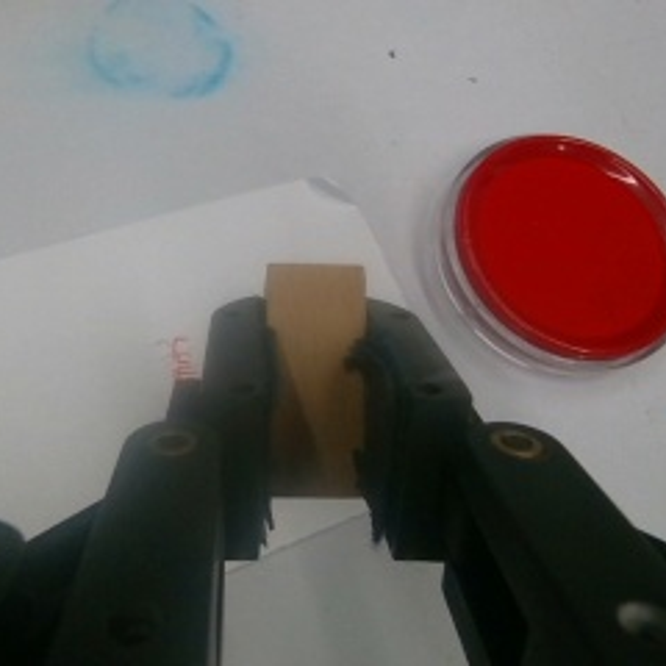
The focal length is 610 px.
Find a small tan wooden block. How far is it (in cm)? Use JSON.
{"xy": [314, 295], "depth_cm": 9.5}
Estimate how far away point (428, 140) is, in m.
0.207
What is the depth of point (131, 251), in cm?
18.1
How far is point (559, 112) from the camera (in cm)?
21.8
